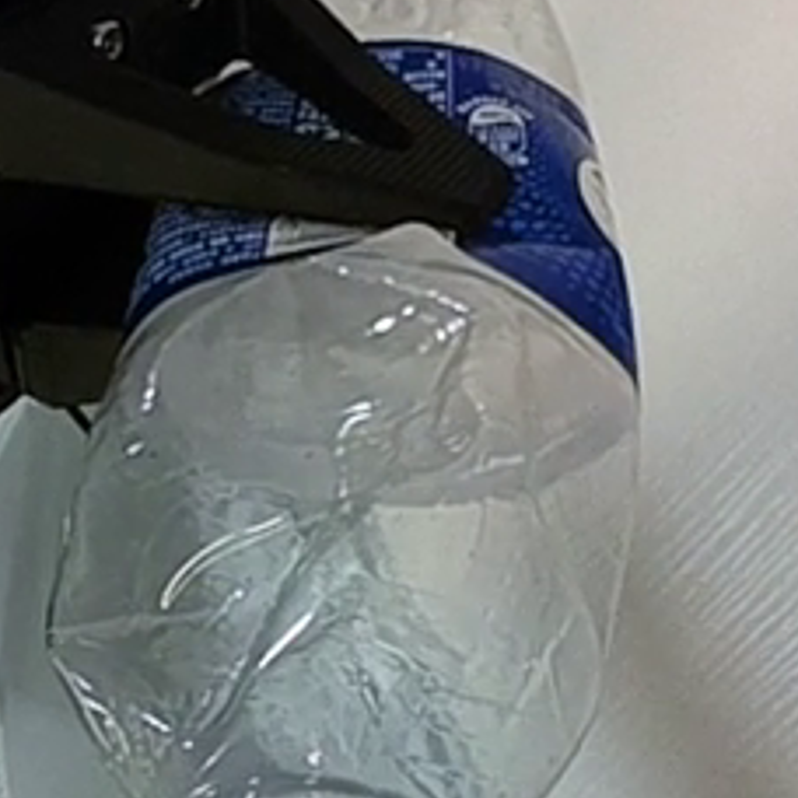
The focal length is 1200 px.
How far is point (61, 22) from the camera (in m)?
0.181
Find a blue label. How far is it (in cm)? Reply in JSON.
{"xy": [547, 239], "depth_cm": 17.1}
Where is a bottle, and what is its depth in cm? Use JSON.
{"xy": [330, 624], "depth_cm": 11.9}
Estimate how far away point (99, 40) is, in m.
0.185
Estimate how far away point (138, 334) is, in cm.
16.1
